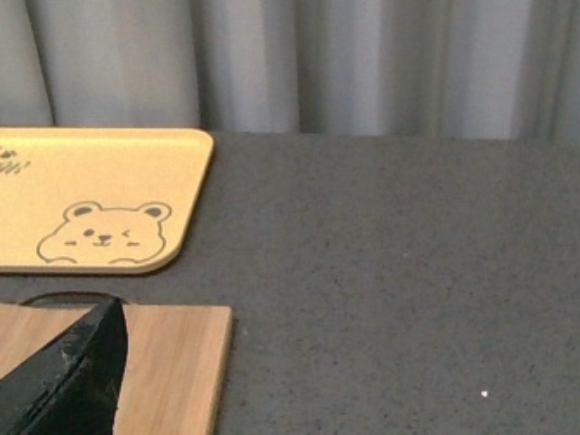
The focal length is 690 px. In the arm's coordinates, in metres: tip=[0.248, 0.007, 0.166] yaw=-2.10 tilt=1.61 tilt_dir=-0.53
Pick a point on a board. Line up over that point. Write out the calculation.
Board: pixel (174, 411)
Going straight down, the gripper lands: below the image
Gap right in the image ≈ -0.113 m
Gap up in the image ≈ 0.212 m
Image right, in the arm's axes = (cos(yaw), sin(yaw)) = (cos(-2.10), sin(-2.10)) = (-0.505, -0.863)
Image up, in the arm's axes = (-sin(yaw), cos(yaw)) = (0.863, -0.505)
Move = gap right · image right + gap up · image up = -0.113 · (-0.505, -0.863) + 0.212 · (0.863, -0.505) = (0.240, -0.010) m
New position = tip + move = (0.248, 0.007) + (0.240, -0.010) = (0.488, -0.003) m
Distance to move = √(0.240² + (-0.010)²) = 0.240 m
Lined up before moving (within 0.02 m)? 0.240 ≥ 0.02, so no
